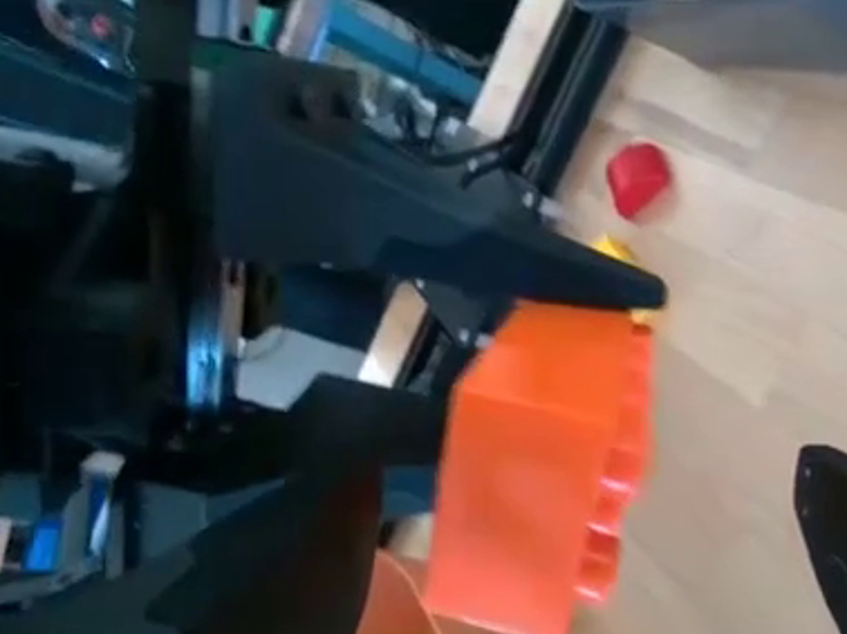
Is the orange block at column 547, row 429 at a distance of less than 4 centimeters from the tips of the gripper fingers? yes
